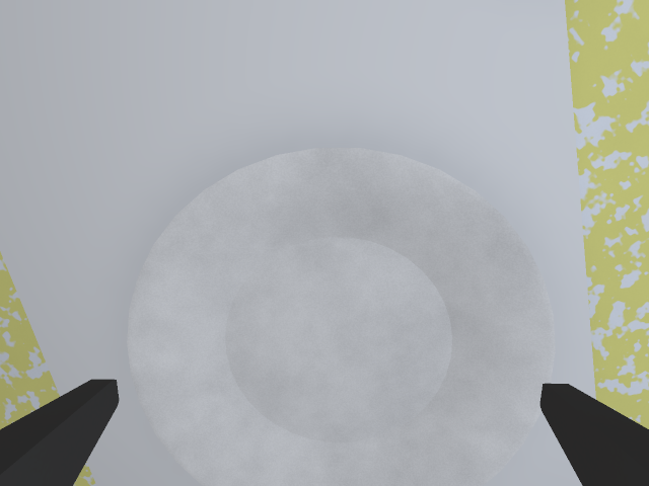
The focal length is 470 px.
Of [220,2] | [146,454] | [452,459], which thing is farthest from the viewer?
[146,454]

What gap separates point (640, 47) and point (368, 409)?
0.726ft

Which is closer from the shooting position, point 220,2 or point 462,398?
point 220,2

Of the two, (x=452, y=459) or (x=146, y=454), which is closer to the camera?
(x=452, y=459)

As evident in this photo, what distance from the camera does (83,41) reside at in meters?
0.218

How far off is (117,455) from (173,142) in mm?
189

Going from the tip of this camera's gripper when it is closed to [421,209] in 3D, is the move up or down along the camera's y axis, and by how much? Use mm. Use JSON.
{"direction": "up", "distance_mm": 53}

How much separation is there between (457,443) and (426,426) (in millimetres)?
18

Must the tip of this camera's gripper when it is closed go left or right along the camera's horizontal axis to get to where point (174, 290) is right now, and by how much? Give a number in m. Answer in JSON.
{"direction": "left", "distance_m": 0.075}

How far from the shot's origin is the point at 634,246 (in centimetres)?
23.6

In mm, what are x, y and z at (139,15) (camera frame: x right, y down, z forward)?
(-85, -104, 214)

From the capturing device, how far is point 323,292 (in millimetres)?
242

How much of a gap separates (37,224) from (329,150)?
15.8 cm

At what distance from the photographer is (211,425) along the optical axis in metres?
0.256

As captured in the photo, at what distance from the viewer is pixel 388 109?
0.725 feet

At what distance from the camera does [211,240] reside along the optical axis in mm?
226

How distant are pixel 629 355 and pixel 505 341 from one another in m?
0.075

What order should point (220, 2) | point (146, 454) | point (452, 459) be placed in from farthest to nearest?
1. point (146, 454)
2. point (452, 459)
3. point (220, 2)

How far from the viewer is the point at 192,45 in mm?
217

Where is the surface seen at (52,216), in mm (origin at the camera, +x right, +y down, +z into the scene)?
(-140, -14, 241)

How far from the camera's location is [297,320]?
0.810ft

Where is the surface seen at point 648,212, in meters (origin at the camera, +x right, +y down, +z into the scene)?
(0.160, -0.015, 0.231)

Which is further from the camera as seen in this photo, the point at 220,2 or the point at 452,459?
the point at 452,459

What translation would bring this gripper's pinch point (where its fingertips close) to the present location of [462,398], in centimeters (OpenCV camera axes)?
(7.3, 4.6, 13.5)

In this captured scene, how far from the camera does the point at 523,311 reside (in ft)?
0.742

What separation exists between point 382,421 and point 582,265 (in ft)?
0.440

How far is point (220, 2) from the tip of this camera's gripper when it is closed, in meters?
0.181
